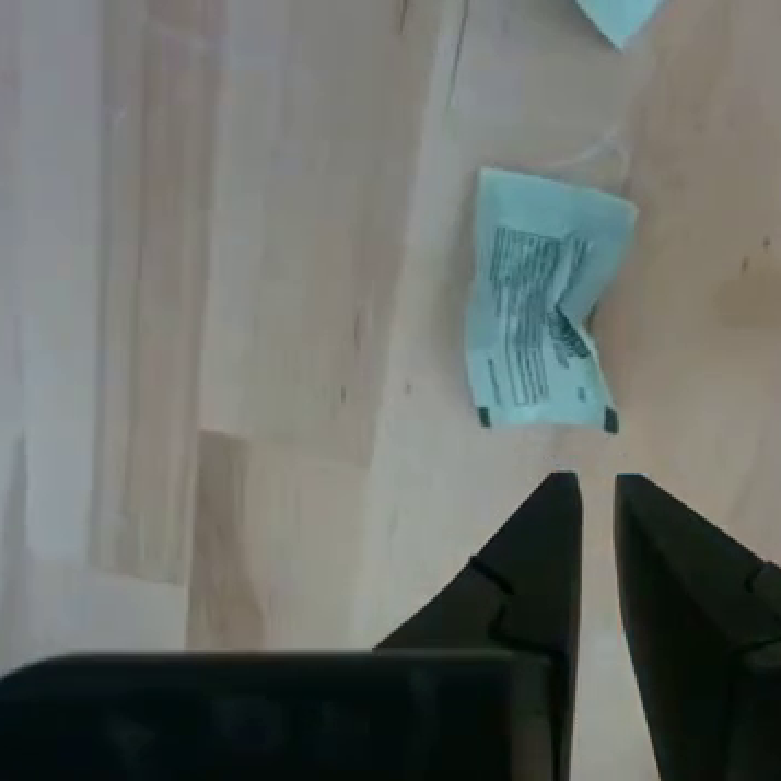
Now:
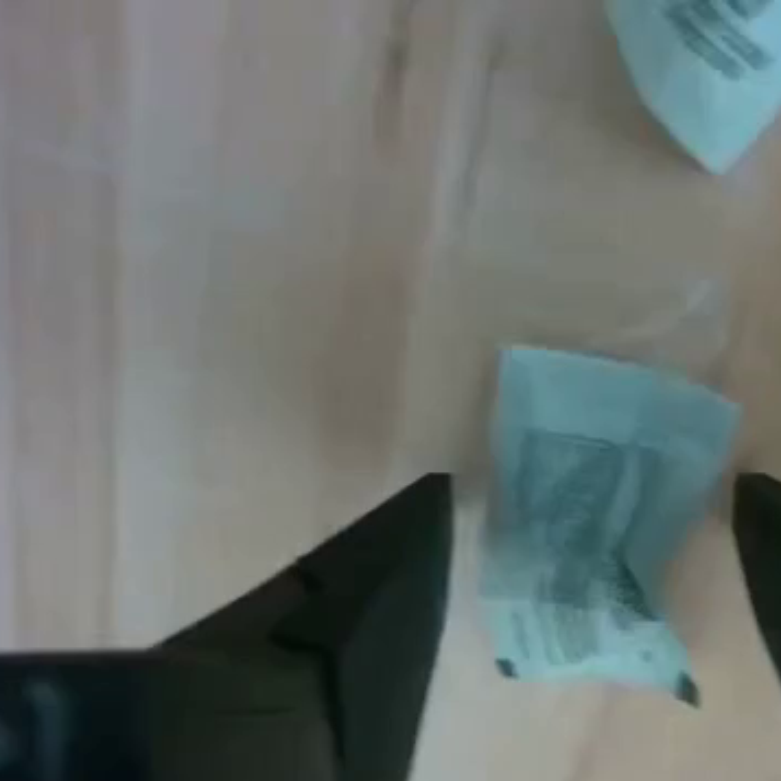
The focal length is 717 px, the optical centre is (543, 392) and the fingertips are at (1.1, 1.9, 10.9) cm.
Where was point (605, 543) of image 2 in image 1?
[550, 302]
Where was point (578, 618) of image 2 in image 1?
[532, 355]
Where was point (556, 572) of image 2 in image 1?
[517, 323]
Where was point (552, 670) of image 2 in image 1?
[516, 413]
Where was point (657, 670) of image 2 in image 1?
[589, 409]
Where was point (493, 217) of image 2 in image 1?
[473, 85]
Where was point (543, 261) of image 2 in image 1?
[507, 112]
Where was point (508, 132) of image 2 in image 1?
[483, 31]
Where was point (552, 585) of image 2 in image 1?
[514, 333]
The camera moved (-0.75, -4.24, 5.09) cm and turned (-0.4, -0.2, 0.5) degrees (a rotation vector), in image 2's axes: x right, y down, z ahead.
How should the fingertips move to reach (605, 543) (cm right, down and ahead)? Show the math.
Same point in image 1: (550, 302)
Lens distortion: small
With the camera's turn undone = (550, 302) rotated by (0.4, 0.2, -0.5) degrees = (552, 297)
Shift in y = 297 - 543 = -246 px
Pixels from centre = 297 - 392 = -95 px
Depth = (focal length · move down - pixels from centre · move ahead) / shift = (717 · (-4.24) - (-95) · 5.09) / (-246) = (-3040.08 - (-483.55)) / (-246) = -2556.53 / (-246) = 10.4 cm
Right of the camera = (x - centre x) · depth / focal length = (605 - 543) · 10.4 / 717 = 0.9 cm
Down from the camera = (y - centre y) · depth / focal length = (543 - 392) · 10.4 / 717 = 2.2 cm
Offset = (right, down, depth) - fingertips = (0.9, 2.2, 10.4) - (1.1, 1.9, 10.9) = (-0.2, 0.3, -0.5) cm
Between the fingers? yes
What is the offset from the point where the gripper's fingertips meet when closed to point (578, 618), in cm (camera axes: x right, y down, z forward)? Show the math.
Same point in image 1: (532, 355)
Lens distortion: small
With the camera's turn undone = (532, 355) rotated by (0.4, 0.2, -0.5) degrees = (534, 350)
Shift in y = 350 - 618 = -268 px
Pixels from centre = 350 - 392 = -42 px
Depth = (focal length · move down - pixels from centre · move ahead) / shift = (717 · (-4.24) - (-42) · 5.09) / (-268) = (-3040.08 - (-213.78)) / (-268) = -2826.3 / (-268) = 10.5 cm
Right of the camera = (x - centre x) · depth / focal length = (578 - 543) · 10.5 / 717 = 0.5 cm
Down from the camera = (y - centre y) · depth / focal length = (618 - 392) · 10.5 / 717 = 3.3 cm
Offset = (right, down, depth) - fingertips = (0.5, 3.3, 10.5) - (1.1, 1.9, 10.9) = (-0.6, 1.4, -0.4) cm
Between the fingers? maybe
